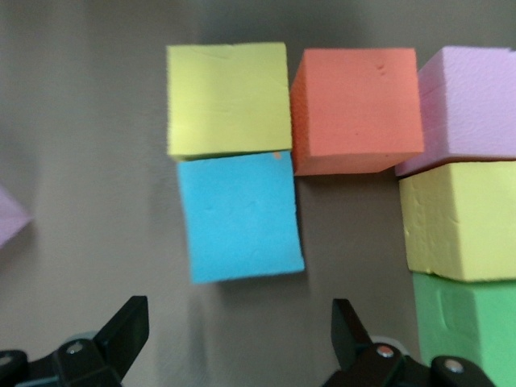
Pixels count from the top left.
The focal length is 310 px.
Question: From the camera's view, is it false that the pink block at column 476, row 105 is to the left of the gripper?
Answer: yes

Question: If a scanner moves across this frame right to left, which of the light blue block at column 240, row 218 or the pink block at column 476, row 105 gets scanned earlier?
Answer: the pink block

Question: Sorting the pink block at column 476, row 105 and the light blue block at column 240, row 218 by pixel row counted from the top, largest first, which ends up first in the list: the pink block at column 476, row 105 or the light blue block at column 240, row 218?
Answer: the light blue block

